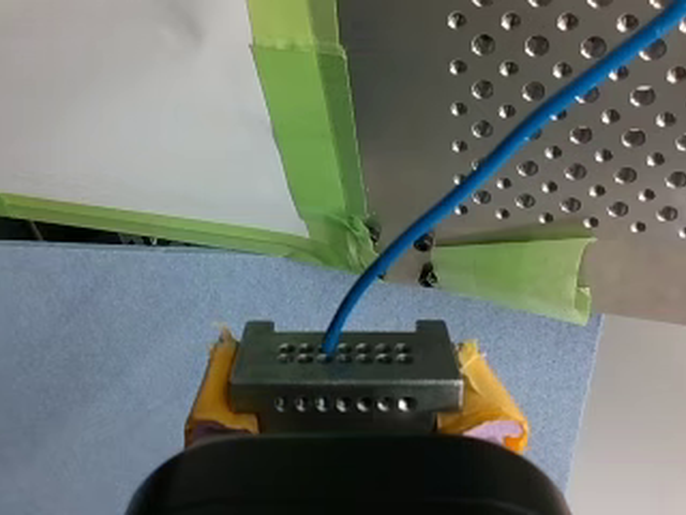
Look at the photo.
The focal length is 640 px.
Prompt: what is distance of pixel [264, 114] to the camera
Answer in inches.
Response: 12.6 inches

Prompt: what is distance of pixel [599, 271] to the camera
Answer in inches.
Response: 13.0 inches

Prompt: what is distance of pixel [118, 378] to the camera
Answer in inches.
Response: 20.8 inches

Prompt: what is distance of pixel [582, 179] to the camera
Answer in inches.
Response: 11.4 inches

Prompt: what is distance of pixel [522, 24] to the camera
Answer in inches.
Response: 9.7 inches

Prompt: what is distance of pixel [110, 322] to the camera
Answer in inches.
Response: 19.2 inches

